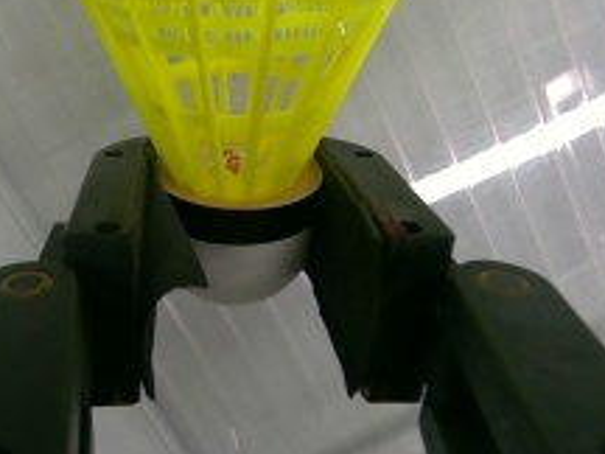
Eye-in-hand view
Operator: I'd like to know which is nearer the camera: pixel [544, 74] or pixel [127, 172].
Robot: pixel [127, 172]
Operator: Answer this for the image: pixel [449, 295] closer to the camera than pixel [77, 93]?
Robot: Yes.
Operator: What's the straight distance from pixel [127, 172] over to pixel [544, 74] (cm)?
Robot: 9.7
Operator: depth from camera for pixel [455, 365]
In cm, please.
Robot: 8.0
